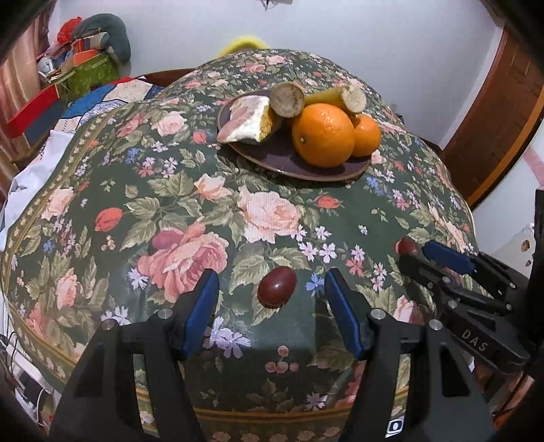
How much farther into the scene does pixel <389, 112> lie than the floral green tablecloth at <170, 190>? 32.2 centimeters
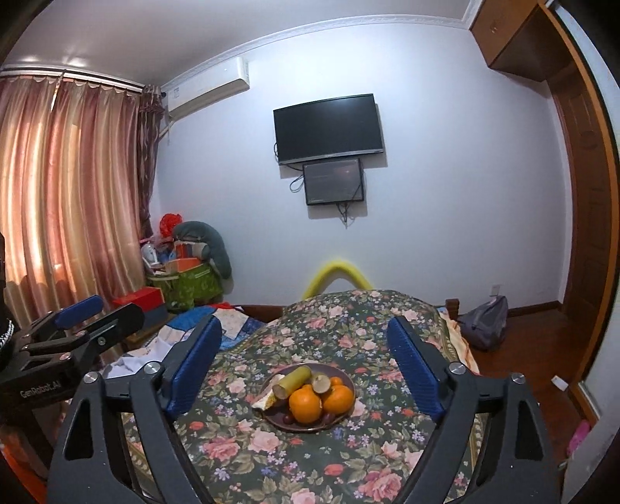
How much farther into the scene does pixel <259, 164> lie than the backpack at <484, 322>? 56.0 centimeters
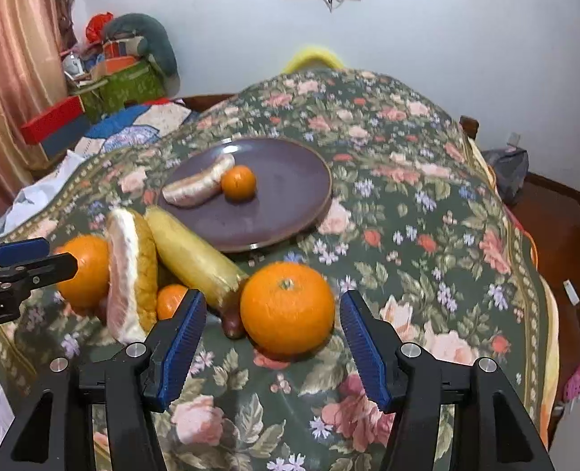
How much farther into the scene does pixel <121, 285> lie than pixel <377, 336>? 8.8 centimeters
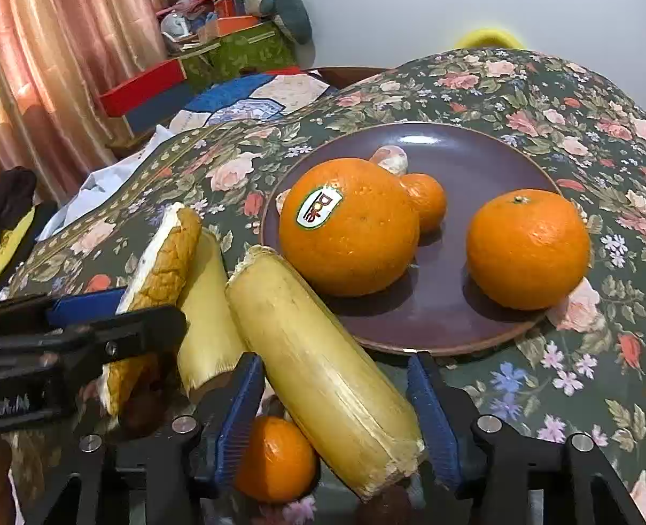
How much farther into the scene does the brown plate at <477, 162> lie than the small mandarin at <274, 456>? 12.0 centimeters
